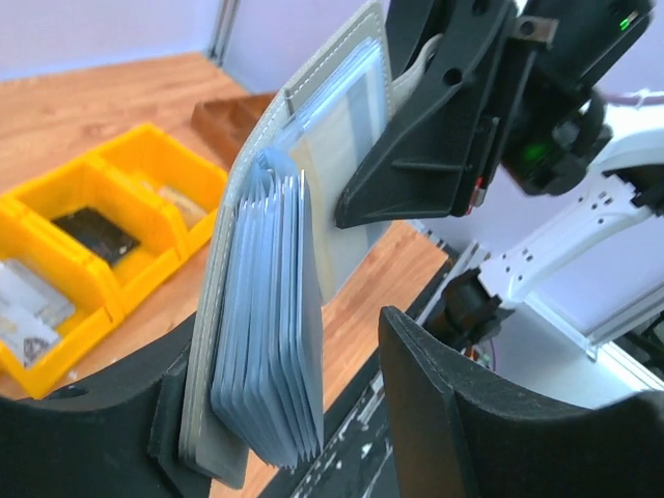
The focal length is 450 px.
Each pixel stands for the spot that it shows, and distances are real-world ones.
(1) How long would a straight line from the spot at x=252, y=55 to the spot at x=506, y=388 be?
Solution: 1062 mm
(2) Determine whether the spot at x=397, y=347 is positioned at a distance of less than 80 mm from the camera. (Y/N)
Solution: N
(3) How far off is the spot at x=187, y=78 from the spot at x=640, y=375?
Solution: 1069 mm
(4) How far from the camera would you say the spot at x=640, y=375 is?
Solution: 885 mm
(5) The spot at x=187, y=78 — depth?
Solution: 893 mm
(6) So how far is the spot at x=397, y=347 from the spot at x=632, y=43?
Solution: 280 mm
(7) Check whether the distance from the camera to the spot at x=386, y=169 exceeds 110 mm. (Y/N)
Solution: Y
